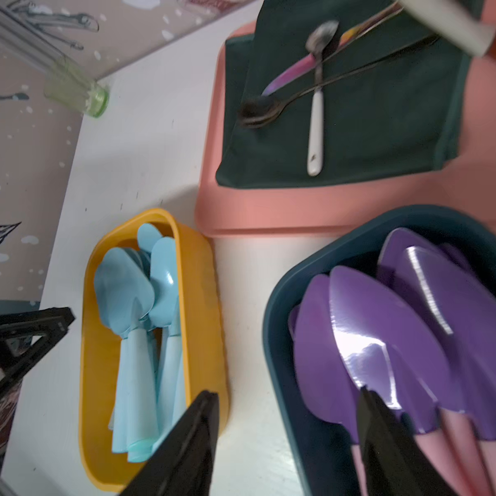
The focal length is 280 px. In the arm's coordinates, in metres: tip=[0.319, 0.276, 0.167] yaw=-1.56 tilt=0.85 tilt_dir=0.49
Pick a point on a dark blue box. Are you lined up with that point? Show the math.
Dark blue box: pixel (273, 309)
Going straight down, the gripper lands at: (362, 364)
Offset right in the image ≈ -0.062 m
Offset up in the image ≈ 0.036 m
Image right, in the arm's axes = (cos(yaw), sin(yaw)) = (cos(-1.56), sin(-1.56)) = (0.011, -1.000)
Image up, in the arm's axes = (-sin(yaw), cos(yaw)) = (1.000, 0.011)
Move = offset right × image right + offset up × image up = -0.062 × (0.011, -1.000) + 0.036 × (1.000, 0.011) = (0.035, 0.062) m
New position = tip + move = (0.319, 0.276) + (0.035, 0.062) = (0.354, 0.338) m
Distance to move = √(0.035² + 0.062²) = 0.071 m
Lined up (within 0.02 m)? 0.071 ≥ 0.02, so no
